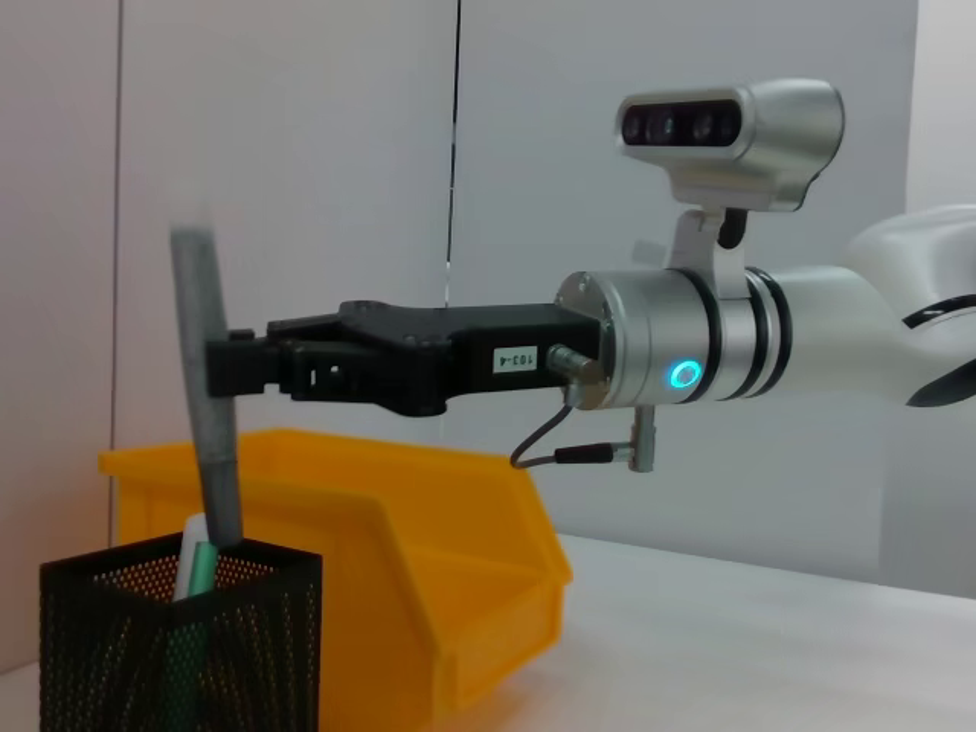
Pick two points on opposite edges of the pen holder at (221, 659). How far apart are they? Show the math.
True span ≈ 9.4 cm
Opposite edges: (41, 632), (319, 632)
Span in the image = 319 - 41 = 278 px
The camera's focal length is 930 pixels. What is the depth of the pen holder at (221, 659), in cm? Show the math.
Distance = focal length × true span / span in the image = 930 × 9.4 / 278 = 31.4 cm
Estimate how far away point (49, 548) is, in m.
0.516
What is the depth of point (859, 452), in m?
0.749
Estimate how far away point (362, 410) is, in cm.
78.2
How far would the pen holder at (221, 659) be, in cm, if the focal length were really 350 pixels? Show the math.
Distance = focal length × true span / span in the image = 350 × 9.4 / 278 = 11.8 cm
